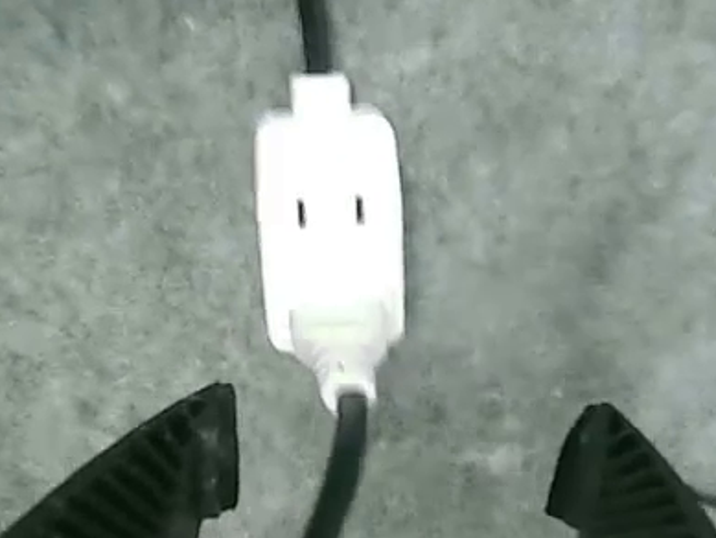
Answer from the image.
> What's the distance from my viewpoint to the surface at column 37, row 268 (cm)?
Seen from the camera, the surface at column 37, row 268 lies at a depth of 18.3 centimeters.
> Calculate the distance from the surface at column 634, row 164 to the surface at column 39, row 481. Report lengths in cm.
The Euclidean distance from the surface at column 634, row 164 to the surface at column 39, row 481 measures 16.8 centimeters.
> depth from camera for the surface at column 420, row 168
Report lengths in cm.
The surface at column 420, row 168 has a depth from the camera of 20.0 centimeters.
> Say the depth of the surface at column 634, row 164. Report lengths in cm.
The surface at column 634, row 164 is at a depth of 21.3 centimeters.
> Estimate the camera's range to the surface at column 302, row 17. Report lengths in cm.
The scene depth at the surface at column 302, row 17 is 18.1 centimeters.
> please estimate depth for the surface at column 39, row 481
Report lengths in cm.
The distance between the lens and the surface at column 39, row 481 is 20.7 centimeters.
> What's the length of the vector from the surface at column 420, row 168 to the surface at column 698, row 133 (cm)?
As the crow flies, the surface at column 420, row 168 to the surface at column 698, row 133 is 7.0 centimeters.
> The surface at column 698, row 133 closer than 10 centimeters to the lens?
no
